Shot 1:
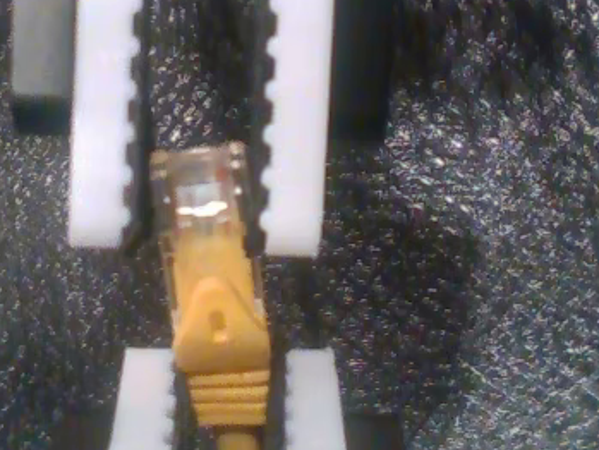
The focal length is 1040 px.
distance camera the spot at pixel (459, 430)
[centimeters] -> 38.3
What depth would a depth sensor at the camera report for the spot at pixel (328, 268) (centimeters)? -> 38.7
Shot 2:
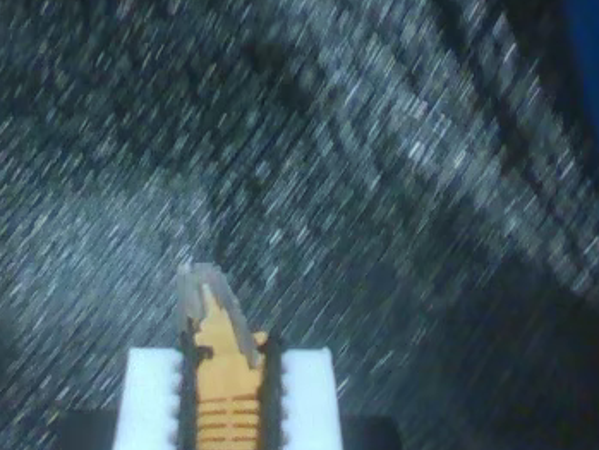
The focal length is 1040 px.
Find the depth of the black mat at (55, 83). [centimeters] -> 47.5
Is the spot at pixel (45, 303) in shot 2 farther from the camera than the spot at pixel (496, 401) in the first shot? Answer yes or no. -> Yes
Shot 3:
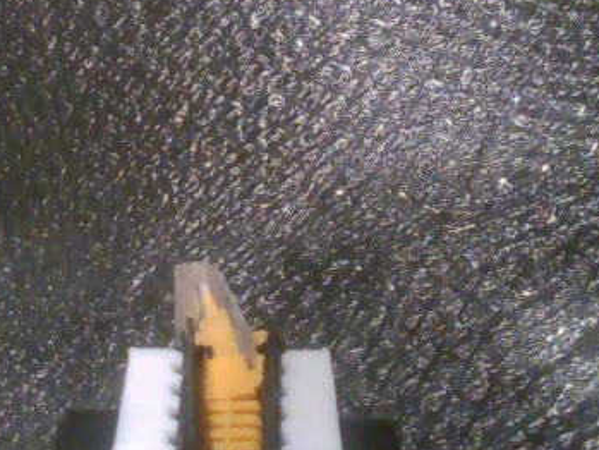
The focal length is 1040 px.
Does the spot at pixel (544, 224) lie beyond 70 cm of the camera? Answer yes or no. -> No
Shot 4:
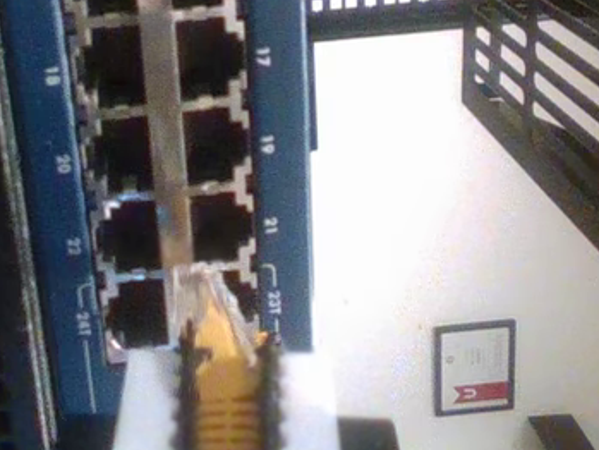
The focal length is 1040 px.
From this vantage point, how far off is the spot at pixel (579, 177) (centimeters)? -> 45.7
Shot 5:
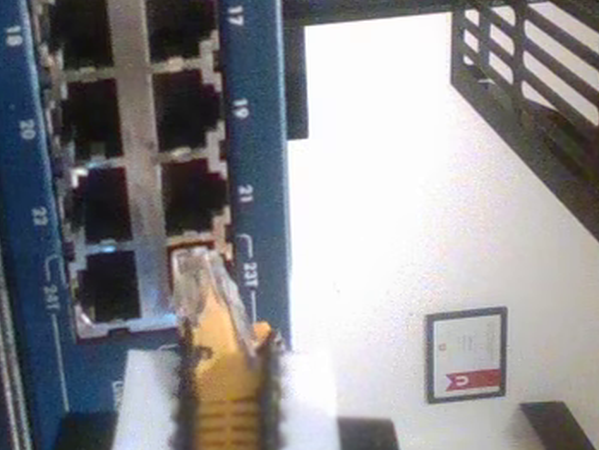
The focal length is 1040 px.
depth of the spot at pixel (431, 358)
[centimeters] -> 323.7
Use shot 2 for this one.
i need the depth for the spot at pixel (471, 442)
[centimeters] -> 47.0
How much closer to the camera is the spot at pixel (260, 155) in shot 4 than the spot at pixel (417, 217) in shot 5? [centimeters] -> 283.1
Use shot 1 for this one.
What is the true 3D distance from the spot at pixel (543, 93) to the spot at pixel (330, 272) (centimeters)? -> 10.1
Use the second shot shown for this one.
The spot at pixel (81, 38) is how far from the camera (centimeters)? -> 48.3
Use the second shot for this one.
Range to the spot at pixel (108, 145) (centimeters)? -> 47.3
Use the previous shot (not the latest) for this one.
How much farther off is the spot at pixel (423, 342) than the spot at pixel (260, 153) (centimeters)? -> 299.5
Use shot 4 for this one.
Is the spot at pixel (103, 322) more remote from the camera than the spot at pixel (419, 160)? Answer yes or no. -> No
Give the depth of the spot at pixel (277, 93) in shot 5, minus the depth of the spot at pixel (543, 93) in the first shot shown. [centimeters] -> -23.1
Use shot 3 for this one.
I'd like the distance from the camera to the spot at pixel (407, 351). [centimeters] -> 32.1
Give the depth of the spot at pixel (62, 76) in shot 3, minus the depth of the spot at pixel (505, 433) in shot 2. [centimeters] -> -12.5
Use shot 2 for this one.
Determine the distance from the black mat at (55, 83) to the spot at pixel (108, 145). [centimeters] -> 3.9
